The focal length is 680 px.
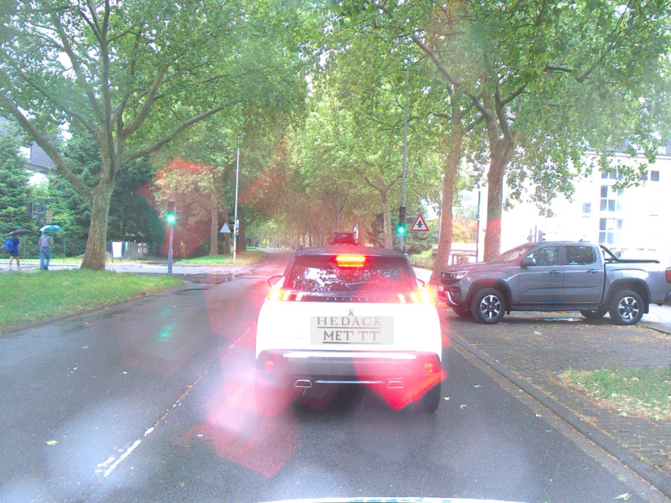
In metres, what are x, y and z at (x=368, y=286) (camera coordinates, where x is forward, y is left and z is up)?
(5.98, -0.29, -0.29)

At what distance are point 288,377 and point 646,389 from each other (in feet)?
12.9

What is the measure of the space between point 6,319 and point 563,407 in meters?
9.56

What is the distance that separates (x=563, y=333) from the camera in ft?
43.4

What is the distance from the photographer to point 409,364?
232 inches

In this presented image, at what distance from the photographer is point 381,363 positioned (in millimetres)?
5889

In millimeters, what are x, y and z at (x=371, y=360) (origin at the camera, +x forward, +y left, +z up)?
(5924, -318, -911)

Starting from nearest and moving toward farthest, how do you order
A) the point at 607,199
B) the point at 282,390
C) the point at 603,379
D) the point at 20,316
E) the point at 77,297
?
the point at 282,390
the point at 603,379
the point at 20,316
the point at 77,297
the point at 607,199

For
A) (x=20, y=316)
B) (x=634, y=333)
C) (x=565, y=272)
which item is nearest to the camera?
(x=20, y=316)

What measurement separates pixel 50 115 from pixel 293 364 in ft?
105

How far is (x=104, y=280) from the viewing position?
23485 millimetres

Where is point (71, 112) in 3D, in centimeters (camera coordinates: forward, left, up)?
(2920, 1120, 562)

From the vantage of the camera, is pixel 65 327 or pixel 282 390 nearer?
pixel 282 390

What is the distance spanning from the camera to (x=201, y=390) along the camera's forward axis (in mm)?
7309

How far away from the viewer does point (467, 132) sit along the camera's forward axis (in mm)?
29257

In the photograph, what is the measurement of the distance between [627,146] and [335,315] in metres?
18.0

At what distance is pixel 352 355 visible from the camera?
5894mm

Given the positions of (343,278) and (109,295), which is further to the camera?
(109,295)

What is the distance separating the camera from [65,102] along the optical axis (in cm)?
2973

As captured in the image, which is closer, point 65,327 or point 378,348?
point 378,348

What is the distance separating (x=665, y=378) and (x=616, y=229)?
50.7m

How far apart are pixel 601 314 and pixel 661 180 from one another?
43.5 m

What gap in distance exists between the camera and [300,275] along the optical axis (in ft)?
19.7
